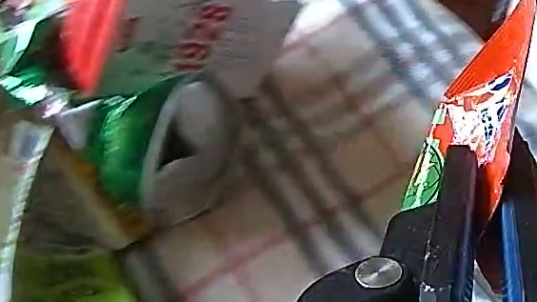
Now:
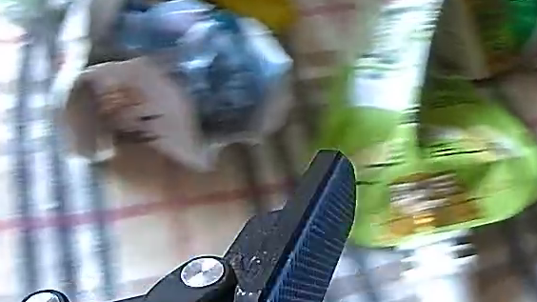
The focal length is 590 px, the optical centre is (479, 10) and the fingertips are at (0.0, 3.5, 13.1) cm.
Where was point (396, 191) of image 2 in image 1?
out of view
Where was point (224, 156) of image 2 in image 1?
out of view
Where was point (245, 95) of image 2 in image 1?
out of view
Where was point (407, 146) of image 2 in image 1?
out of view
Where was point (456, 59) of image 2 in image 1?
[88, 232]
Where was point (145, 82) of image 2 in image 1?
out of view
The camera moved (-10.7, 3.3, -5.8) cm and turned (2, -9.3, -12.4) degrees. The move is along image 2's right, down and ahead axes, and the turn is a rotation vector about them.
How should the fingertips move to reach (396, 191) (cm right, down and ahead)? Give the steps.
Same point in image 1: out of view, so can't triangulate
Estimated depth ≈ 17.0 cm
Right of the camera ≈ -2.5 cm
Down from the camera ≈ 5.4 cm
Offset = (right, down, depth) − fingertips = (-2.5, 5.4, 17.0) − (0.0, 3.5, 13.1) = (-2.5, 1.9, 3.9) cm
Between the fingers? no
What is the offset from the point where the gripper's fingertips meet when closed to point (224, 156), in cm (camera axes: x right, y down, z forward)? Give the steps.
Same point in image 1: out of view, so can't triangulate
Estimated depth ≈ 17.5 cm
Right of the camera ≈ -8.3 cm
Down from the camera ≈ 4.8 cm
Offset = (right, down, depth) − fingertips = (-8.3, 4.8, 17.5) − (0.0, 3.5, 13.1) = (-8.3, 1.3, 4.4) cm
Between the fingers? no
